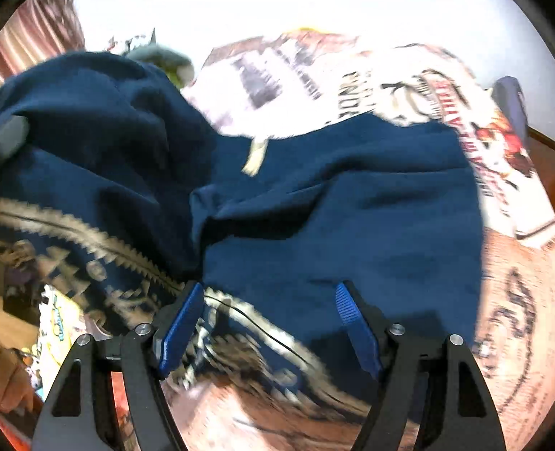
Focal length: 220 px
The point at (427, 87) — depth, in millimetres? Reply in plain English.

From the viewpoint of this photo, the point at (427, 87) is 261 mm away.

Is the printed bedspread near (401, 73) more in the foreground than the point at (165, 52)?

yes

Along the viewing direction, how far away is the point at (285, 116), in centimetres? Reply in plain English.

The point at (285, 116) appears at a camera distance of 39.7 cm.

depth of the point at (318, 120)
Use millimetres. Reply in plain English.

The point at (318, 120) sits 343 mm from the camera.

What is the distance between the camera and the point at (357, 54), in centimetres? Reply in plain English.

In this image, the depth of the point at (357, 54) is roughly 36.3 cm.

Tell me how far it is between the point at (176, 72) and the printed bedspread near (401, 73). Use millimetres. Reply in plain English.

The vector from the point at (176, 72) to the printed bedspread near (401, 73) has a length of 1693 mm.

